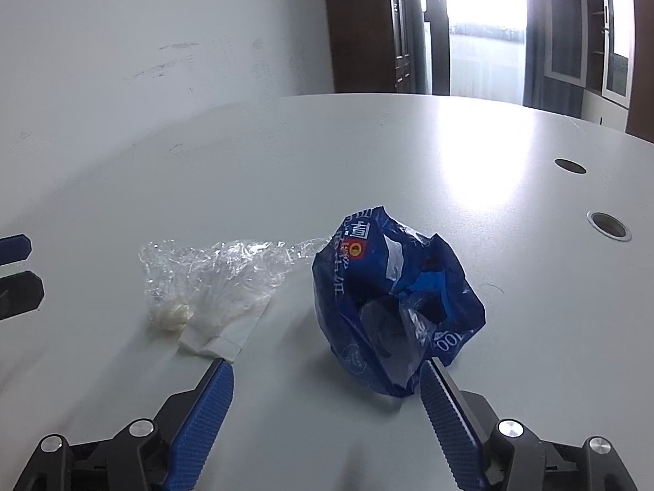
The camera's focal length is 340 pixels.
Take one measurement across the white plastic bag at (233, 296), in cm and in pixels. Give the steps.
Actual span ≈ 8.0 cm
Opposite edges: (233, 241), (234, 357)
Apparent span = √((234 - 233)² + (357 - 241)²) = 116 px
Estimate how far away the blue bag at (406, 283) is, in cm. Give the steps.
Actual span ≈ 8.8 cm
Opposite edges: (330, 345), (450, 248)
Apparent span = √((450 - 330)² + (345 - 248)²) = 154 px
Depth = focal length × actual span / apparent span = 340 × 8.8 / 154 = 19.4 cm
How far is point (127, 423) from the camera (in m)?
0.180
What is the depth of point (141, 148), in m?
0.761
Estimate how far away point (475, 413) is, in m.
0.085
